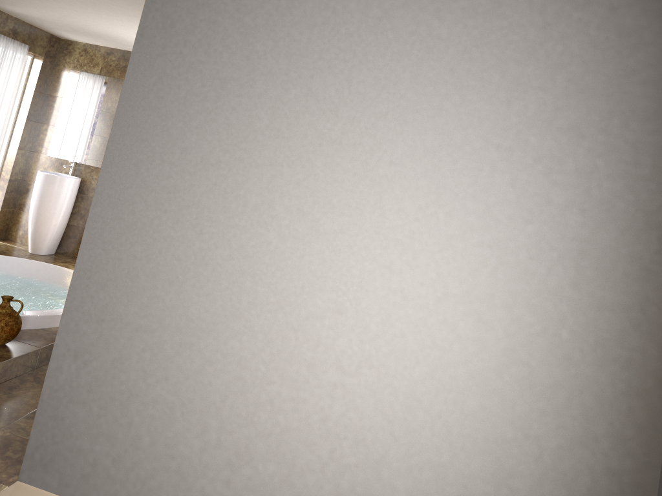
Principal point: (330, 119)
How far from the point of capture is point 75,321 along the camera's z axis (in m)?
2.33

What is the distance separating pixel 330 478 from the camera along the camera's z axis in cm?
208

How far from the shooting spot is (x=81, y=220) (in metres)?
6.50

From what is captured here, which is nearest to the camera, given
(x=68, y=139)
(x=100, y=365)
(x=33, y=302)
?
(x=100, y=365)

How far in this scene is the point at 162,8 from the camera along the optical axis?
2.49 meters

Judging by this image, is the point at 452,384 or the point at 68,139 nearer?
the point at 452,384

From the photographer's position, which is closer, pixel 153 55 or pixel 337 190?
pixel 337 190

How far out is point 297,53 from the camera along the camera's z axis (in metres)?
2.35

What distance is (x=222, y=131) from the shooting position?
2.35m

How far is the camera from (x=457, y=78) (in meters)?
2.23

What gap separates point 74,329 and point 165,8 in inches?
55.8

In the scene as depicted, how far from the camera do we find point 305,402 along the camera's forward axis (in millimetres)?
2133

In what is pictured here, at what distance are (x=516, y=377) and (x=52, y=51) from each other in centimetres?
652

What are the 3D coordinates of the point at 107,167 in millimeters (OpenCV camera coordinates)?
(-965, 207, 2413)

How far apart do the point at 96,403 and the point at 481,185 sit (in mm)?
1781

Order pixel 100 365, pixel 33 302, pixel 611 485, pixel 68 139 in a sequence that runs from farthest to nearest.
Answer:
pixel 68 139
pixel 33 302
pixel 100 365
pixel 611 485

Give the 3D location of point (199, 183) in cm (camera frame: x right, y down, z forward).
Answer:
(-55, 27, 234)

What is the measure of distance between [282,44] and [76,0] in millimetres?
3125

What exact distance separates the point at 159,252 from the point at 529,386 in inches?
59.7

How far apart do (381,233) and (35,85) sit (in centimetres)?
587

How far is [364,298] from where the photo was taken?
2.16 meters

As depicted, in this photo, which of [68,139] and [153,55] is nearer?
[153,55]

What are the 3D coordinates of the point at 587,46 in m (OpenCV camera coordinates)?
(0.99, -0.28, 2.16)
